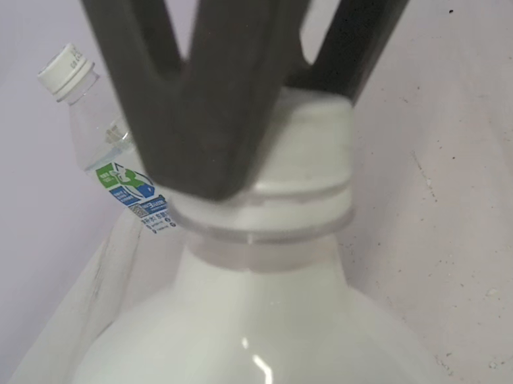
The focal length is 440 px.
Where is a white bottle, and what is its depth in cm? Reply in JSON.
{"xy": [105, 150], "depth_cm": 28.0}
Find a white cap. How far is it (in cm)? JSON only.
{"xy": [70, 66], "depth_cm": 26.6}
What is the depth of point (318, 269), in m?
0.07
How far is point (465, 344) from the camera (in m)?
0.22
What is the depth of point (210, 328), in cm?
7.1
